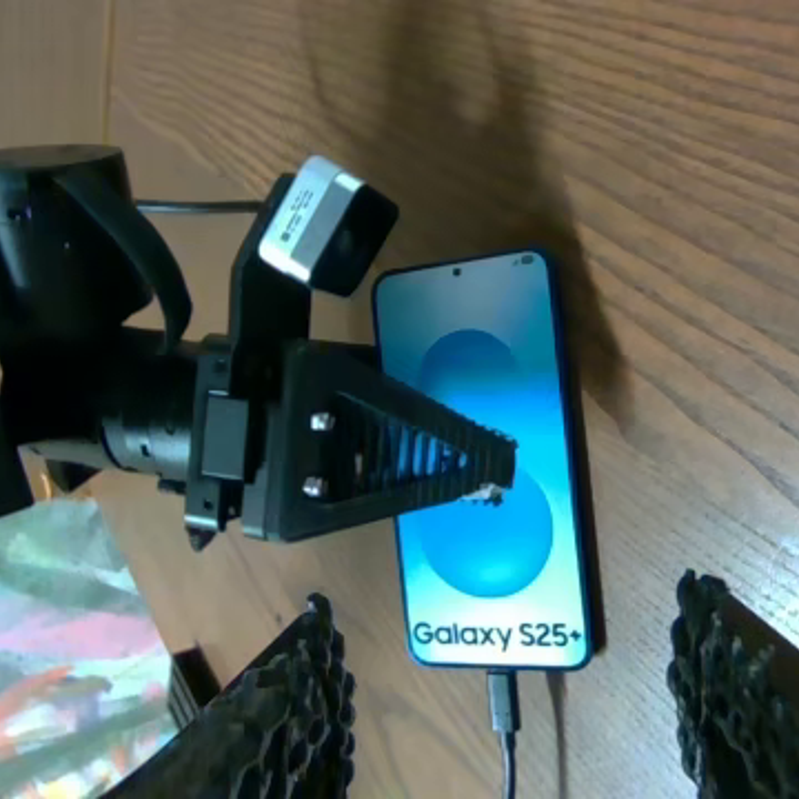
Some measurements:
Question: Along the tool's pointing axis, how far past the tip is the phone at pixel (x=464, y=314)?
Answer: About 189 millimetres, forward only.

